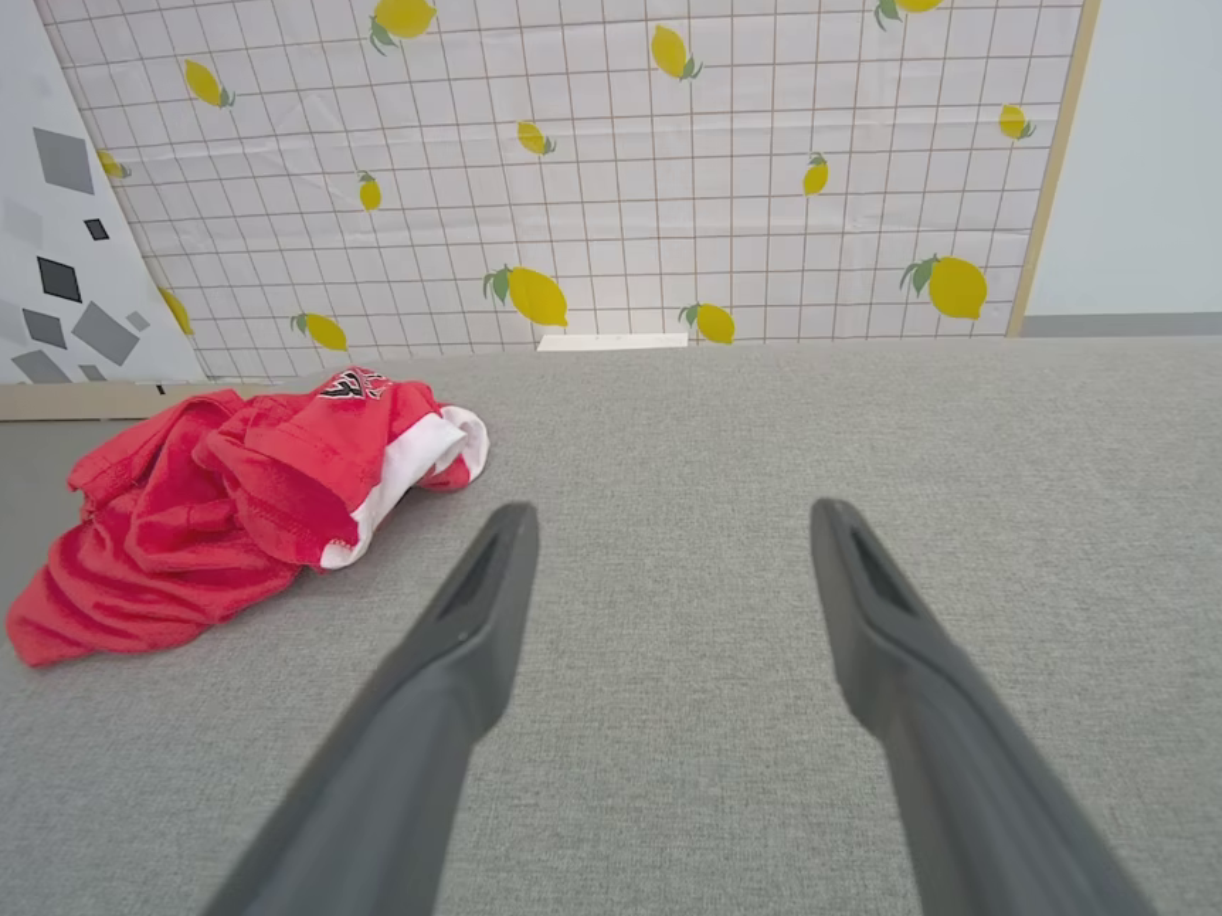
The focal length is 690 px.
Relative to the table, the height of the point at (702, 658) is 0.0 cm.
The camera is 23.1 cm above the table.
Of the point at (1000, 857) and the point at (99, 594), the point at (99, 594) is lower.
